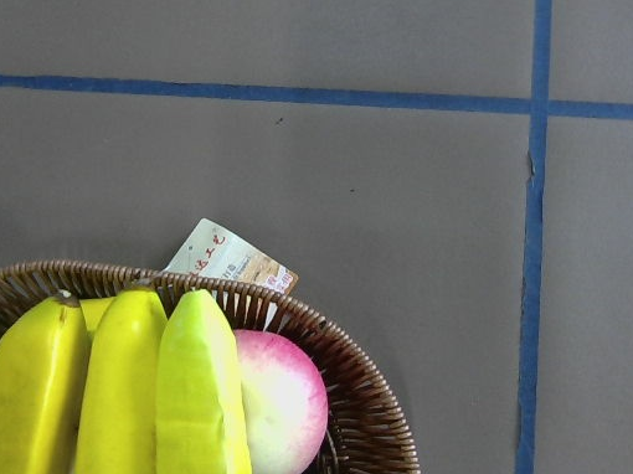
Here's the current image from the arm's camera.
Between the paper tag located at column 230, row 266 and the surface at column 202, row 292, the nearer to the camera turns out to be the surface at column 202, row 292.
